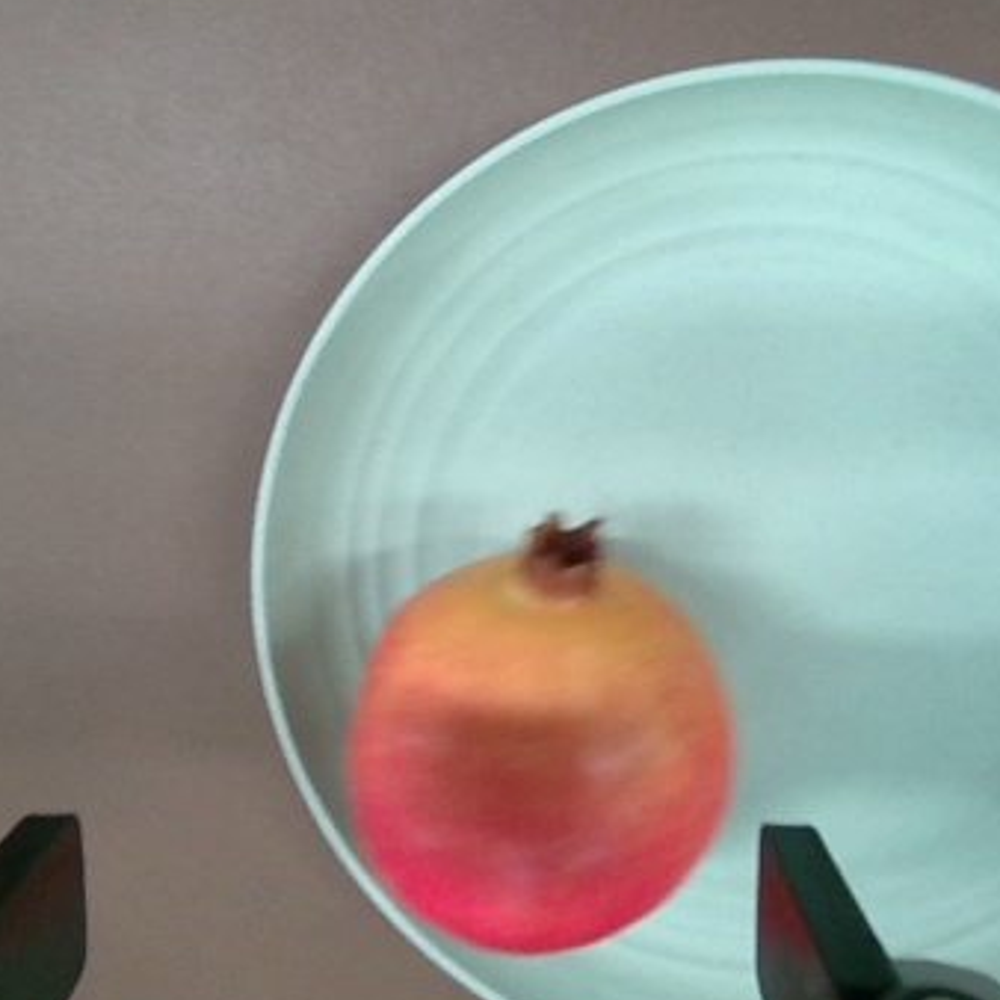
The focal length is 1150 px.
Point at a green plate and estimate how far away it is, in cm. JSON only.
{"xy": [892, 368], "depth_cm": 25.2}
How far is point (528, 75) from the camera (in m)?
0.258
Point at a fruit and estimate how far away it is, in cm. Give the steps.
Location: (542, 738)
Endpoints: (388, 887), (682, 612)
Apparent size = sqrt((682 - 388)**2 + (887 - 612)**2) = 403 px
Actual size ~ 8.0 cm
Distance = focal length * actual size / apparent size = 1150 * 8.0 / 403 = 22.8 cm
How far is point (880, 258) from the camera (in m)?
0.247
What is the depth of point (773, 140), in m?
0.239
